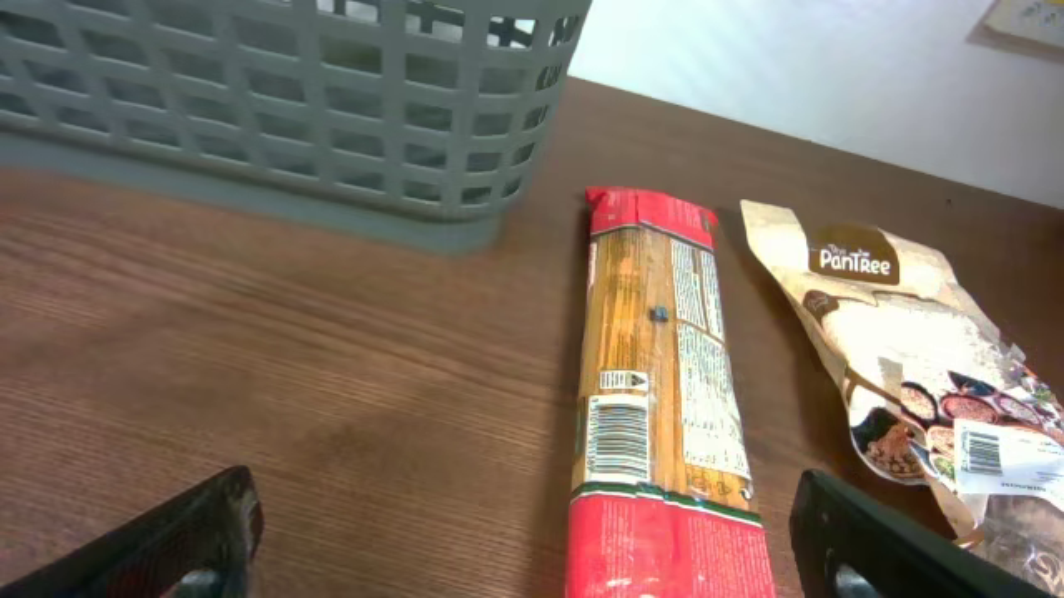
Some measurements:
To approach the pasta packet at [951, 407] from the side facing the barcode label at [619, 414], do I come in from the right or left, in the camera view?
=> Left
Counting items across the picture from one side, which side, right or left, should you count from for the pasta packet at [951, 407] to be counted before the barcode label at [619, 414]?
=> Right
